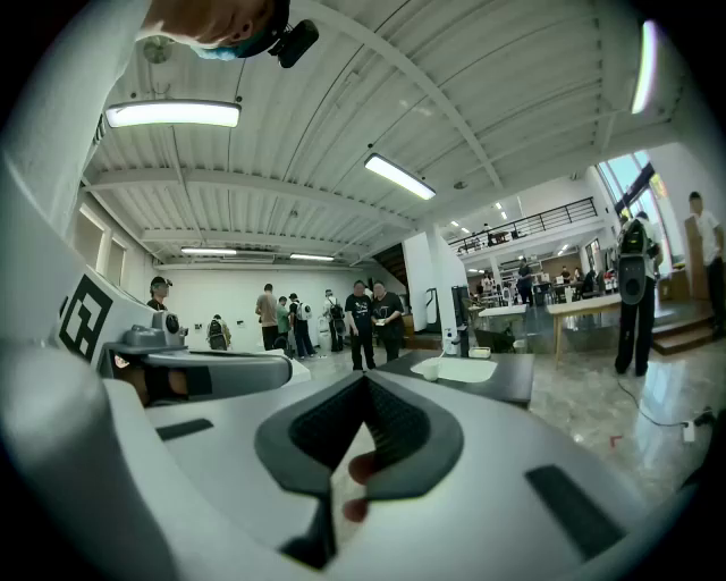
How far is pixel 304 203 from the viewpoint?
2.40 metres

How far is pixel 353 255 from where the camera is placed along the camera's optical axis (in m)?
4.80

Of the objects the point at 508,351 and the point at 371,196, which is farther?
the point at 371,196

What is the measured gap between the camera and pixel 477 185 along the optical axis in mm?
2161

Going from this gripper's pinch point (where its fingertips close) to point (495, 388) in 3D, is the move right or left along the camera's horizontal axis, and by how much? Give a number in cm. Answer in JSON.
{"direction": "right", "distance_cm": 48.8}

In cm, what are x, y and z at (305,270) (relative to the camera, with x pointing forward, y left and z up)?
(476.3, 166.4, 50.6)

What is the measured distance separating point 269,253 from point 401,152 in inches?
135.66

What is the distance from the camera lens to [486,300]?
3506 mm

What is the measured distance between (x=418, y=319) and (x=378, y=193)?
102.87 inches

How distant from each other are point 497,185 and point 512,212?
1.62m

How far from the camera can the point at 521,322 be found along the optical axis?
1.79 metres

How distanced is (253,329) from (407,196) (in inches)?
180.03

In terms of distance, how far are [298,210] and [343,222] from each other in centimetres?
91.1

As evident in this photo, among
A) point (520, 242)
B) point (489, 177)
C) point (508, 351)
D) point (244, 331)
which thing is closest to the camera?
point (508, 351)

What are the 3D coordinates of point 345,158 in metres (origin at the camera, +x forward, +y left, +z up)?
(1.647, 0.204, 1.459)

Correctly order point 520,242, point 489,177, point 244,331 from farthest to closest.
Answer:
point 244,331
point 520,242
point 489,177

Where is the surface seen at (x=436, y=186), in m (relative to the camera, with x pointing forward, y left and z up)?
(2.239, -1.088, 1.525)

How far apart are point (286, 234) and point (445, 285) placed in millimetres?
3267

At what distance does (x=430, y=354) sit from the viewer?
1.01 m

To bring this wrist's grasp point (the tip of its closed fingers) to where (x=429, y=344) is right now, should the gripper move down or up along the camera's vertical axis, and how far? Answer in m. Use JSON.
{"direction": "down", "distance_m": 1.051}

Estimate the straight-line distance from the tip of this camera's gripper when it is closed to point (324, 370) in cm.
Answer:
331.1

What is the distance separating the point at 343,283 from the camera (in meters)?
5.29

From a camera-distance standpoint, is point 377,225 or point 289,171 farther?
point 377,225

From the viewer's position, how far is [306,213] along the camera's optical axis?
8.805 ft

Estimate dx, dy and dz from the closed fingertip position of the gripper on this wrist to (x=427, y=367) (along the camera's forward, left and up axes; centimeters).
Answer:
(57.4, -28.3, -29.0)

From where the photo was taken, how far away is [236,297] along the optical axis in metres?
3.76

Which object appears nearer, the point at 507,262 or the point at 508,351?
the point at 508,351
